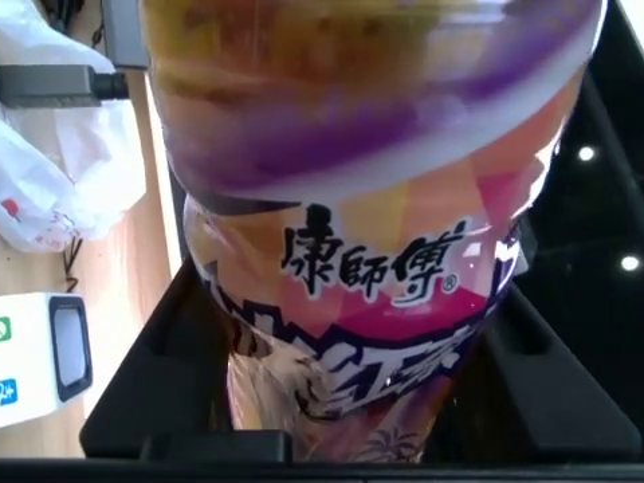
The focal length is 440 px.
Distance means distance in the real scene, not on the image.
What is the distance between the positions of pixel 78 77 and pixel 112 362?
0.45m

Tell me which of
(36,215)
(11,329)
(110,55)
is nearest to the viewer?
(11,329)

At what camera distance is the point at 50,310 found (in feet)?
1.14

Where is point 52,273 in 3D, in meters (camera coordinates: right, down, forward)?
(-0.385, 0.045, 0.614)

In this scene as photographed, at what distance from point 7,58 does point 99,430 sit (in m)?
0.56

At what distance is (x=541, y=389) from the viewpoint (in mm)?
75

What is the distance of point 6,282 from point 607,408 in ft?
1.67

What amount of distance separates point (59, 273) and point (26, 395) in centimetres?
37.7

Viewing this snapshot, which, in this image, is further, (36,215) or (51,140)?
(51,140)

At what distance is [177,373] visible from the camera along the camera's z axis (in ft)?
0.25

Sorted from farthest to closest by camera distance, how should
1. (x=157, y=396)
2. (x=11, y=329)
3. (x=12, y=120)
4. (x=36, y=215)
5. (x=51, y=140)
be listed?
(x=51, y=140) → (x=12, y=120) → (x=36, y=215) → (x=11, y=329) → (x=157, y=396)

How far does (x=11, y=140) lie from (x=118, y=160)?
0.826 feet

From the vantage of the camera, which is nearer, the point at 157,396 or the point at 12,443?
the point at 157,396

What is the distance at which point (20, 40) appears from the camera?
18.17 inches

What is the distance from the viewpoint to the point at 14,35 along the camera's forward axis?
0.45 m

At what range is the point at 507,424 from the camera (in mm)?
75

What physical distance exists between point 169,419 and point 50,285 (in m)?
0.62

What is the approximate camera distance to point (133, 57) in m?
0.79

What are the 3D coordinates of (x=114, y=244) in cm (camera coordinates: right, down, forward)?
(-38.2, 0.7, 79.7)

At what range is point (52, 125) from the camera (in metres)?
0.61

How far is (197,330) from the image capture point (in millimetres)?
85

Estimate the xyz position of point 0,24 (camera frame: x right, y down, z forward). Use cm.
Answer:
(-31.8, -21.5, 42.1)

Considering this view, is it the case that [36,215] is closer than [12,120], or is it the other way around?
[36,215]
